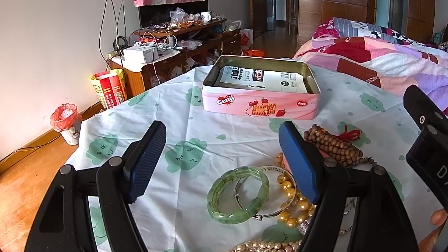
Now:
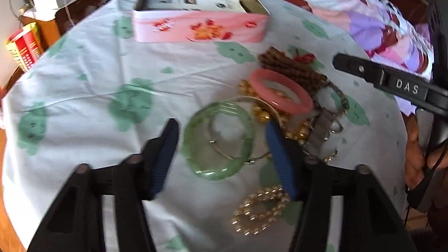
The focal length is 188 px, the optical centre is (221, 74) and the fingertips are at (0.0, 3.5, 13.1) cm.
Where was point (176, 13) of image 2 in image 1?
[237, 91]
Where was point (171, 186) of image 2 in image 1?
[187, 217]
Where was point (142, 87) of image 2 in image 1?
[197, 145]
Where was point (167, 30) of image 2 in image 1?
[228, 104]
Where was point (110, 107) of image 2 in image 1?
[167, 153]
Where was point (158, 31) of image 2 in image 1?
[221, 104]
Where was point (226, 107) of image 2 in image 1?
[253, 172]
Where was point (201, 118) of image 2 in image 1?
[233, 176]
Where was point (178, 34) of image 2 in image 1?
[238, 109]
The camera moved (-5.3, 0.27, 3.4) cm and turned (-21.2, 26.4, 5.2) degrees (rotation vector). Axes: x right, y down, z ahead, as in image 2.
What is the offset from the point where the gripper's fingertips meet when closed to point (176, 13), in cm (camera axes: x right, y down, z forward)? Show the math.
Same point in image 1: (237, 91)
Lens distortion: too large to triangulate
Estimated depth ≈ 22.5 cm
Right of the camera ≈ -5.8 cm
Down from the camera ≈ -7.6 cm
From the fingertips = (right, down, depth) − fingertips = (-5.8, -7.6, 22.5) − (0.0, 3.5, 13.1) = (-5.8, -11.1, 9.4) cm
Between the fingers? no
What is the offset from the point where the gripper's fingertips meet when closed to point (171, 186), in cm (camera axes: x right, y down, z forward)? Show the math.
Same point in image 1: (187, 217)
Lens distortion: too large to triangulate
Estimated depth ≈ 12.1 cm
Right of the camera ≈ -3.8 cm
Down from the camera ≈ 8.5 cm
From the fingertips = (right, down, depth) − fingertips = (-3.8, 8.5, 12.1) − (0.0, 3.5, 13.1) = (-3.8, 5.0, -1.0) cm
Between the fingers? no
